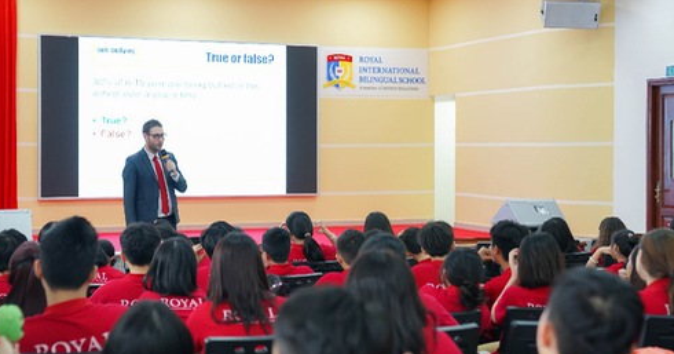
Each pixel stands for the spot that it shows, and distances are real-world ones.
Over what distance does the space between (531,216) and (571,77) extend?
268 centimetres

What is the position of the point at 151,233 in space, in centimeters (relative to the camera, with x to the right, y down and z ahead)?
(-87, 26, 440)

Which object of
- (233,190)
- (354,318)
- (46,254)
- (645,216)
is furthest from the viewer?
(233,190)

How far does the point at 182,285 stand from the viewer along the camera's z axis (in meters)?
3.63

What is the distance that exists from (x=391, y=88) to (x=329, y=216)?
7.06 ft

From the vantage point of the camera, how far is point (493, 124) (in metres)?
13.2

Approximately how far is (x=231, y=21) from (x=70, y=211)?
3.42 metres

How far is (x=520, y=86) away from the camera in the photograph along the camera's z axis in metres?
12.6

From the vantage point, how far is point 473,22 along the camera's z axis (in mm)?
13472

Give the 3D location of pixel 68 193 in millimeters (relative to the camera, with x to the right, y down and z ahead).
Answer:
(-3555, 218, 12405)

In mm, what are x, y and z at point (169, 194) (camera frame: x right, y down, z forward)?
(-1428, 153, 8025)

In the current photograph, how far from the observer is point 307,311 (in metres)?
1.46

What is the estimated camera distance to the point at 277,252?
5104mm

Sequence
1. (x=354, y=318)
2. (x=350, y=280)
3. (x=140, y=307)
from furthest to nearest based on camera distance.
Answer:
1. (x=350, y=280)
2. (x=140, y=307)
3. (x=354, y=318)

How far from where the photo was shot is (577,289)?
71.7 inches

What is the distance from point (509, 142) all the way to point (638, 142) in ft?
6.86

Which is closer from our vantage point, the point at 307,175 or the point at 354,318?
the point at 354,318

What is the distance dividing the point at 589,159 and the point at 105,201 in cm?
634

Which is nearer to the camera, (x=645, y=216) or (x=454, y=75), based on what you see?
(x=645, y=216)

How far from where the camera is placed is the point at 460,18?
45.2 ft

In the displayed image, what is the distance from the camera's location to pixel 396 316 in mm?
2318

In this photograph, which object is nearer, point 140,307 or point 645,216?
point 140,307

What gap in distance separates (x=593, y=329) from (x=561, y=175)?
34.9ft
